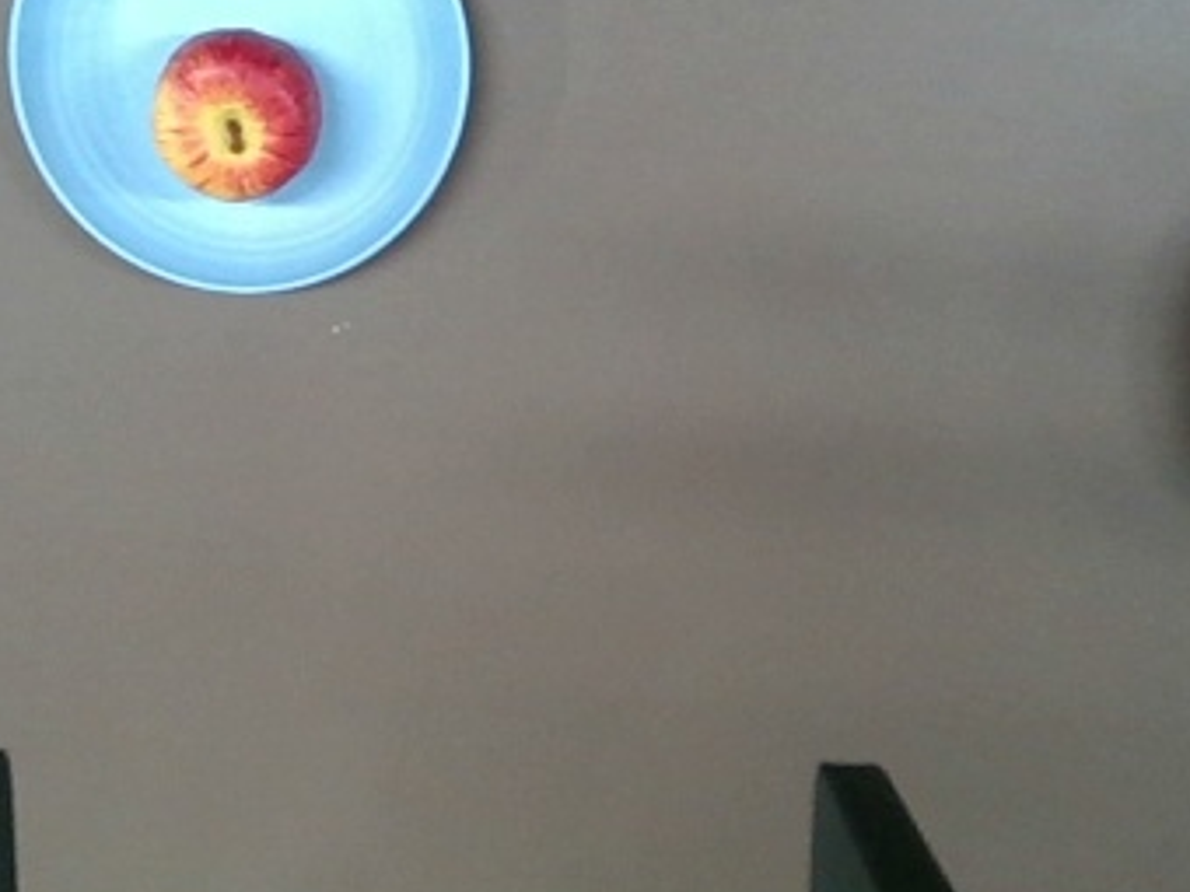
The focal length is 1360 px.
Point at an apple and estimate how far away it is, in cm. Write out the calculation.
Location: (236, 96)
Edges: (238, 29), (238, 197)
Size in the image = 197 - 29 = 168 px
Physical size ≈ 6.9 cm
Depth = focal length * physical size / size in the image = 1360 * 6.9 / 168 = 55.9 cm
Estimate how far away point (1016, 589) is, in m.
0.675
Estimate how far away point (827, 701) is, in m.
0.685
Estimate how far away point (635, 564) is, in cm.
66.7
